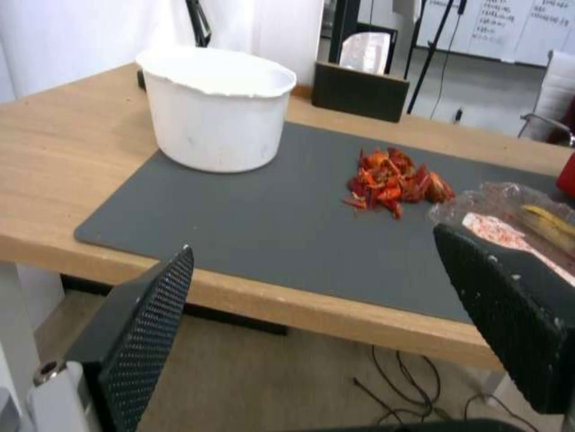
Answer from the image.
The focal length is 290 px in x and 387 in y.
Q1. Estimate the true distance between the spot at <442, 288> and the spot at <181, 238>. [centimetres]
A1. 26.3 centimetres.

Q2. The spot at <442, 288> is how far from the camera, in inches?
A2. 11.4 inches.

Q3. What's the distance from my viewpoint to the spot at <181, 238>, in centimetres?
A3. 28.8 centimetres.

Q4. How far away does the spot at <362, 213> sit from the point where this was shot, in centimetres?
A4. 37.3 centimetres.

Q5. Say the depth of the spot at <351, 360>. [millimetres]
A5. 1175 millimetres.

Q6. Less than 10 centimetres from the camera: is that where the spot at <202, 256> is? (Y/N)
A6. N.

